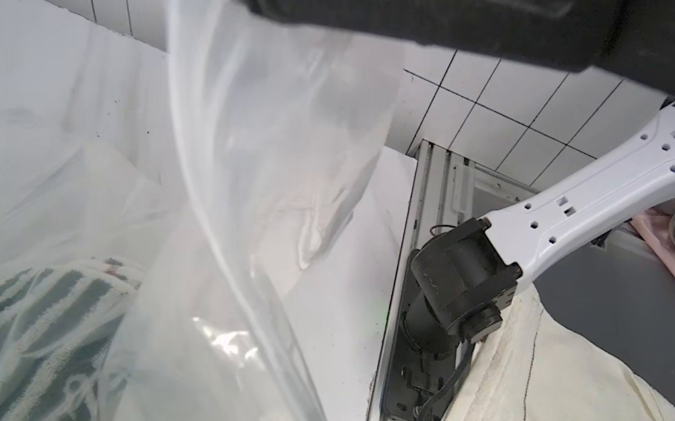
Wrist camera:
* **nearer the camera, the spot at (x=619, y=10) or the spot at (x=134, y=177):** the spot at (x=619, y=10)
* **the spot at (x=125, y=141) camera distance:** 19.6 inches
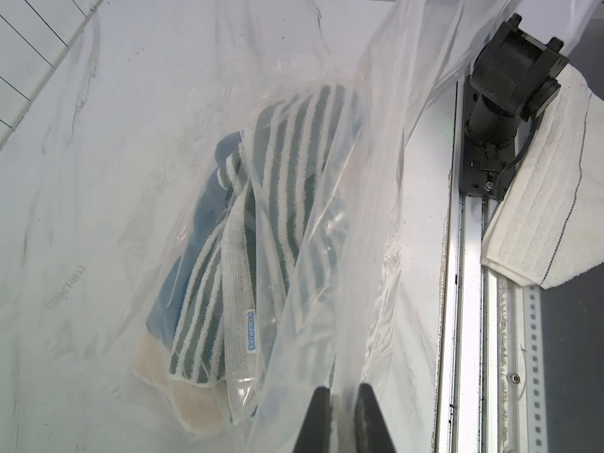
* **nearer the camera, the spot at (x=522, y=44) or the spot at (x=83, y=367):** the spot at (x=522, y=44)
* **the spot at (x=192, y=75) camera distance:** 20.7 inches
